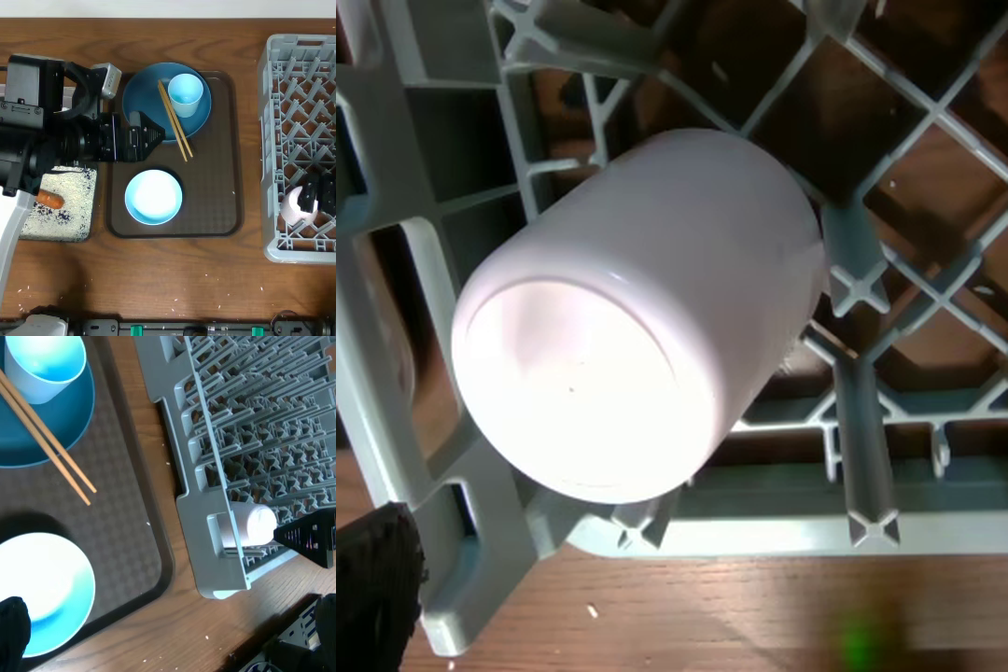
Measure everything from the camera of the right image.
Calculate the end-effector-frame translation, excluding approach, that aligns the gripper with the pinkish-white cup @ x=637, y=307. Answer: Left 1.1 centimeters; up 3.3 centimeters
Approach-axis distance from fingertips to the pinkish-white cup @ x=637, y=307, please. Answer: 2.1 centimeters
